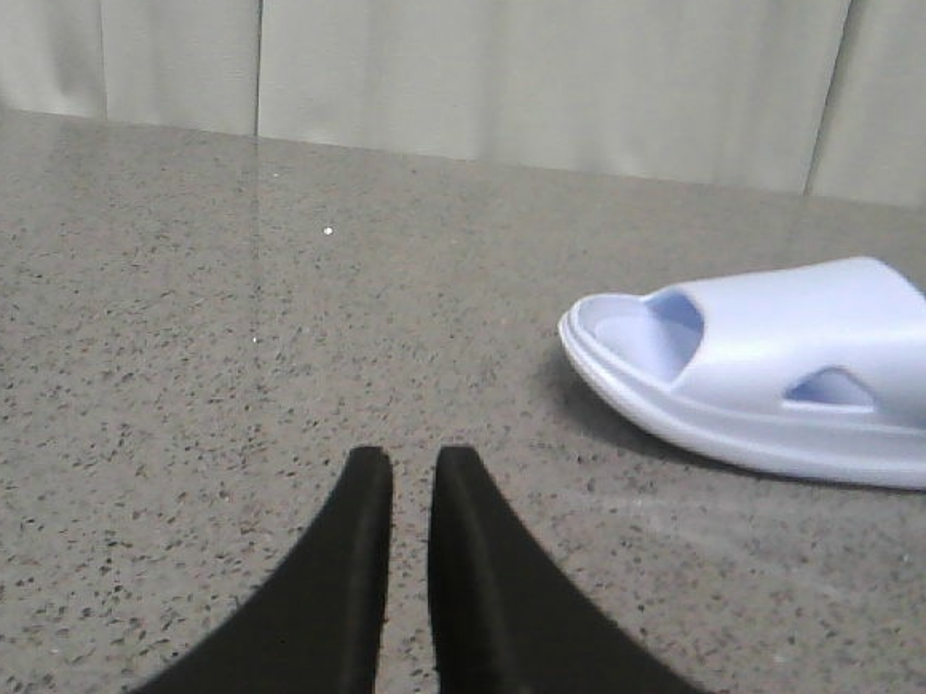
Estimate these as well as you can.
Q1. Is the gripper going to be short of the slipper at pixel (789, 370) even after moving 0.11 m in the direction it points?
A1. Yes.

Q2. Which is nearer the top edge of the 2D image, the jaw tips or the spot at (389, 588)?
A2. The jaw tips.

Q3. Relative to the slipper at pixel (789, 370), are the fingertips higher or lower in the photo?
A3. Lower.

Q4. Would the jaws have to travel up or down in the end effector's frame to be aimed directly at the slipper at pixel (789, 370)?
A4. Down.

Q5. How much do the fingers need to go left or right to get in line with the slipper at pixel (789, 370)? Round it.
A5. Right by 0.13 m.

